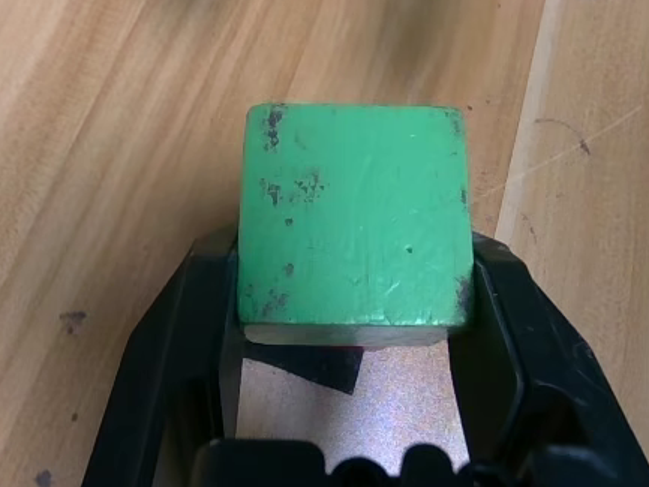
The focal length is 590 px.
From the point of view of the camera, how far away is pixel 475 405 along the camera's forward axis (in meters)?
0.10

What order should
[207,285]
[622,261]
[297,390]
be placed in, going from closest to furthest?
[207,285], [297,390], [622,261]

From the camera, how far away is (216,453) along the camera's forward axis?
0.06 metres

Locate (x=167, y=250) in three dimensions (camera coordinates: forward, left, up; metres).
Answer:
(0.178, 0.048, -0.002)

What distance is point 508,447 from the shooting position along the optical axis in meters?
0.09

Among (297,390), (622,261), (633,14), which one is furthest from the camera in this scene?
(633,14)

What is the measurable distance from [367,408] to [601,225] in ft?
0.33

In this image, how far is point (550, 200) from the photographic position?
20.1 cm

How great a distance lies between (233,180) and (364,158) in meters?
0.09

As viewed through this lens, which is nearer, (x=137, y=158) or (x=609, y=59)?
(x=137, y=158)

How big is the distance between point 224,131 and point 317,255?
104 mm

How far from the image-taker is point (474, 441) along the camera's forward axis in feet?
0.33

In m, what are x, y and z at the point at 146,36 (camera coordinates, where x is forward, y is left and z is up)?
(0.196, 0.061, 0.070)

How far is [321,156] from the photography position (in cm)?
10.5

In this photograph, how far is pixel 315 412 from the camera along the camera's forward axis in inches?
6.77

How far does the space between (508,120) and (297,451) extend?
17.2 centimetres

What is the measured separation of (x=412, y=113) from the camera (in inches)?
4.25

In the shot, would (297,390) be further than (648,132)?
No

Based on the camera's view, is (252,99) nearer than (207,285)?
No

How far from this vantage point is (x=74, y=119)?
18.4 centimetres

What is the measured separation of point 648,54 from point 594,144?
0.159ft

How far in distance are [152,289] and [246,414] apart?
0.04 metres

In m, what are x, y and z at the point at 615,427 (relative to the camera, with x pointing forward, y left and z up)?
(0.076, -0.036, -0.023)
